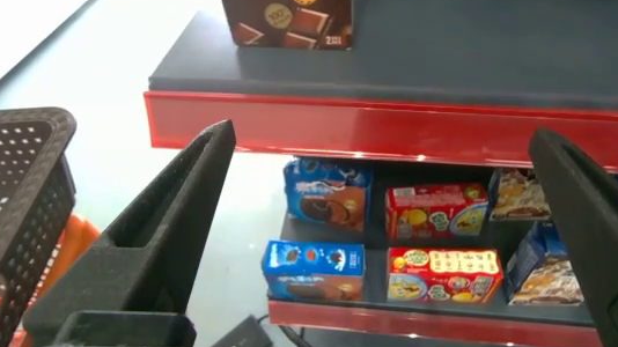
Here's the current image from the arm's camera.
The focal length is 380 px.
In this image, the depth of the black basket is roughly 32 centimetres.
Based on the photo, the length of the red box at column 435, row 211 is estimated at 15 centimetres.
